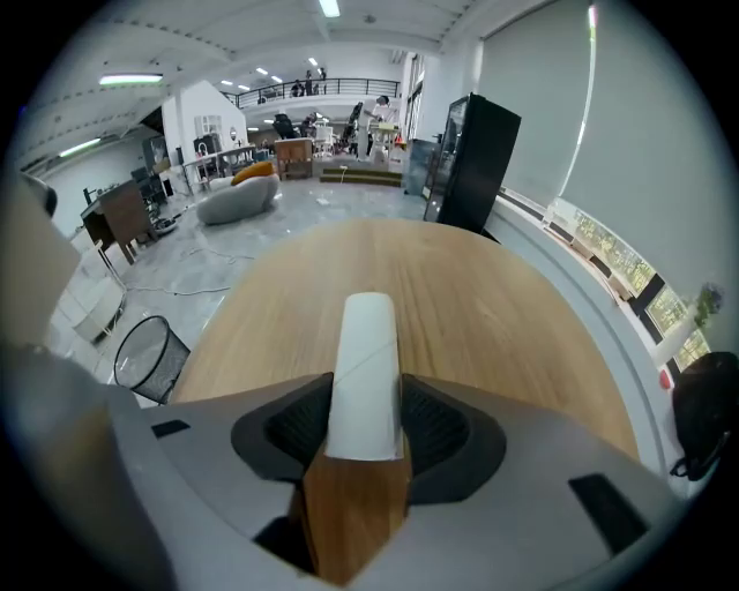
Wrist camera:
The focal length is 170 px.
Q: Of the spot near (367, 352) and the point at (452, 356), which is a longer way from the camera? Answer in a sentence.
A: It's the point at (452, 356).
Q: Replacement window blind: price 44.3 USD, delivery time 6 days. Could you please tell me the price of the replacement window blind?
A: The replacement window blind costs 44.3 USD.
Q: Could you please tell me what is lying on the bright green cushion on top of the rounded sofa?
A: The cushion on the rounded grey sofa is actually orange, not green, and nothing is clearly visible lying on it.
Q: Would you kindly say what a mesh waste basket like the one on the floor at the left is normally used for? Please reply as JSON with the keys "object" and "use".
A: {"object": "mesh waste basket", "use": "holding rubbish until it is thrown away"}
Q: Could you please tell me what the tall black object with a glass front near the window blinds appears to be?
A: It appears to be a display fridge or glass-fronted cabinet.
Q: distance from camera to the round wooden table near (508, 313)? Measure in cm. Round it. Tell me briefly.
A: Approximately 17 centimetres.
Q: How much distance lies between the round wooden table near (508, 313) and the spot near (367, 352), point to point? Measure in cm. Round it. Tell me briefly.
A: About 18 centimetres.
